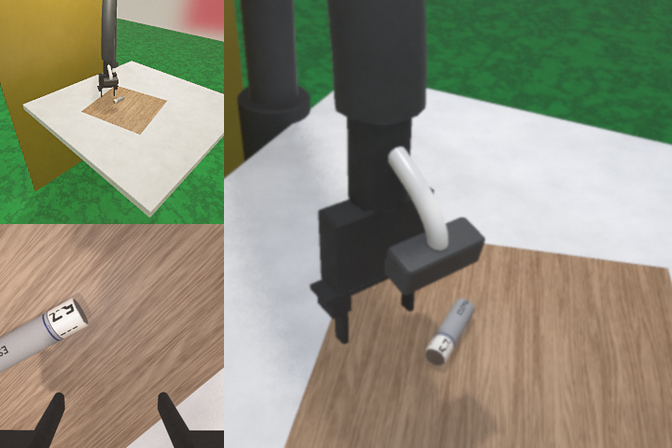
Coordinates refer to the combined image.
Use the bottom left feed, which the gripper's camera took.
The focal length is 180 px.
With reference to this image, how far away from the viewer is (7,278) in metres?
0.11

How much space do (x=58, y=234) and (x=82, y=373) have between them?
87 millimetres

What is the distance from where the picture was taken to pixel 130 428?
0.13 meters

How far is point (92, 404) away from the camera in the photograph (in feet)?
0.41

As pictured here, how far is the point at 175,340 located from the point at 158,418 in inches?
2.27

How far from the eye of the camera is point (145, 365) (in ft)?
0.39

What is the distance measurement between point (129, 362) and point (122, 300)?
41 mm

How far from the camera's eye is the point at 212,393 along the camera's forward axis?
0.406 ft

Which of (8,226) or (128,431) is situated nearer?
(8,226)

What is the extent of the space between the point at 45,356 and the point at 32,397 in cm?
3.2

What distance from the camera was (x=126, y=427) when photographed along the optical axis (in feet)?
0.42

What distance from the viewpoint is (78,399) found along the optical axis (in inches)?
4.83

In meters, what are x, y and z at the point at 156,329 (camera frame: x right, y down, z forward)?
(0.028, -0.004, 0.114)

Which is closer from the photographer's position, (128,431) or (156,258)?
(156,258)

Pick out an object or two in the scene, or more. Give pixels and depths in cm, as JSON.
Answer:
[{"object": "battery", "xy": [32, 337], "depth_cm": 9.5}]

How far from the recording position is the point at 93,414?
0.12m

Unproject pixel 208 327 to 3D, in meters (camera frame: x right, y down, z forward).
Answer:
(0.062, -0.006, 0.115)
